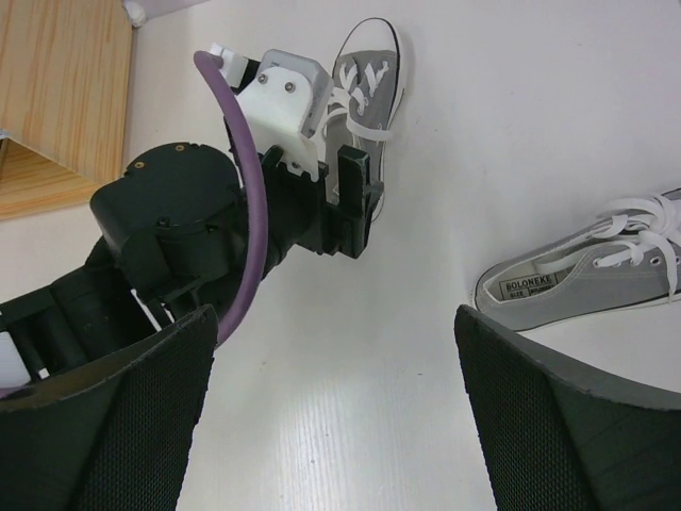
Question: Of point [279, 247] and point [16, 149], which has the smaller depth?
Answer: point [279, 247]

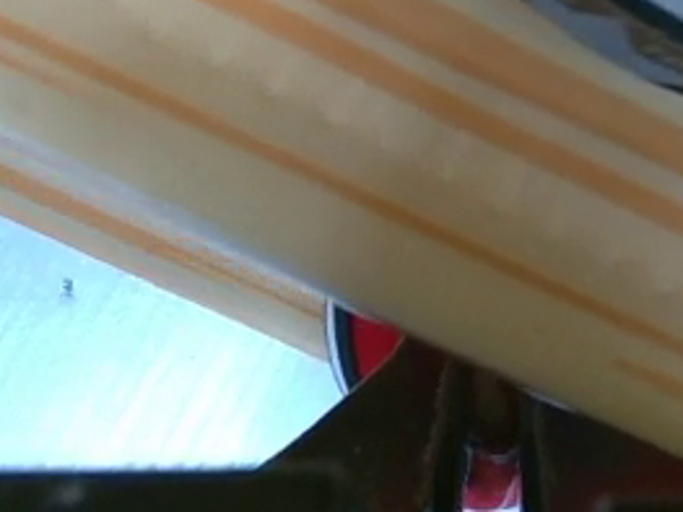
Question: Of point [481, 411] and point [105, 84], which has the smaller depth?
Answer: point [105, 84]

